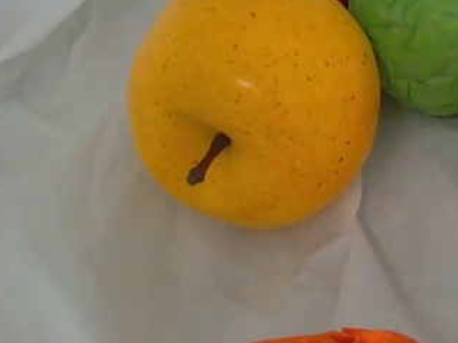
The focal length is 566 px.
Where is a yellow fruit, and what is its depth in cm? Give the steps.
Location: (254, 97)
Edges: (137, 53), (372, 139)
Span in the image = sqrt((372 - 137)^2 + (139 - 53)^2) = 250 px
Physical span ≈ 7.4 cm
Depth = focal length * physical span / span in the image = 566 * 7.4 / 250 = 16.8 cm
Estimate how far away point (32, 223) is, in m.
0.22
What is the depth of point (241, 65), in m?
0.15
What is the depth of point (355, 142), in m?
0.17
